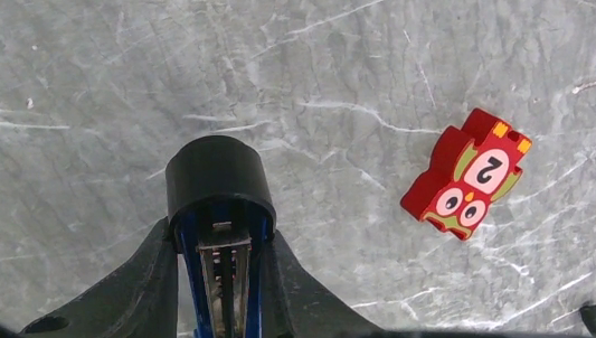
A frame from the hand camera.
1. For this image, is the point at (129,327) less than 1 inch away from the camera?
no
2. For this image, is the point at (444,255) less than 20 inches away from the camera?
yes
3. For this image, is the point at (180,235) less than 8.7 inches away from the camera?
yes
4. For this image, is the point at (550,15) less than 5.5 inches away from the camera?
no
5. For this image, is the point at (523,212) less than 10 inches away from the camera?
no
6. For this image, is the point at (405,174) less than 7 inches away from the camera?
no
